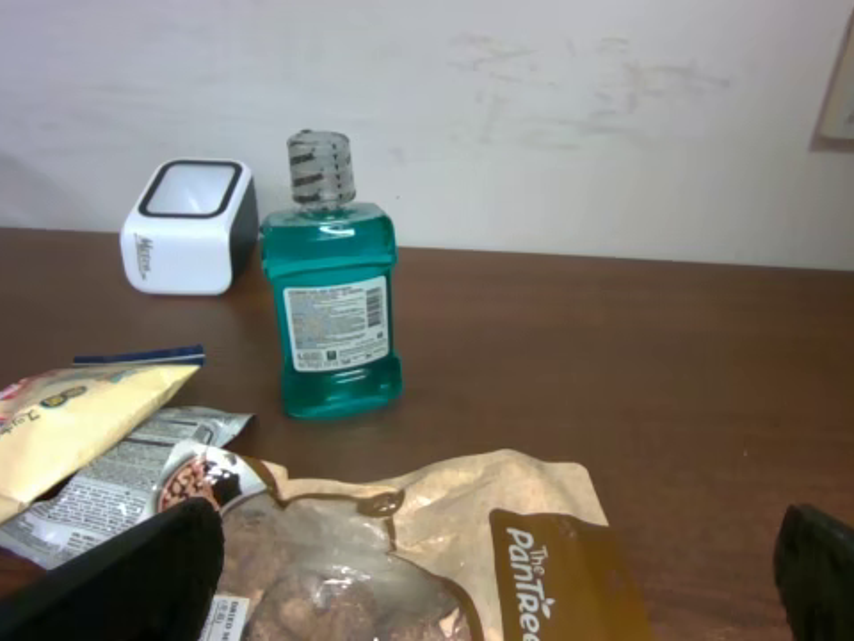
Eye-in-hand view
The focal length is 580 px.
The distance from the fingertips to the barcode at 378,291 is 26 cm.
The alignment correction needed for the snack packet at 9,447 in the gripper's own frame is 23 cm left and 9 cm down.
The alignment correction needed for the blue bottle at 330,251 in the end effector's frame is 9 cm left and 3 cm down.
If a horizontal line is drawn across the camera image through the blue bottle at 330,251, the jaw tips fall below it.
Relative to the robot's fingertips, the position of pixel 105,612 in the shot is lower.
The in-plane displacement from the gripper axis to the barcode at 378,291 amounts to 7 cm left and 6 cm down.
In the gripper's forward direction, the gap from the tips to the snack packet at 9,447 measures 14 cm.
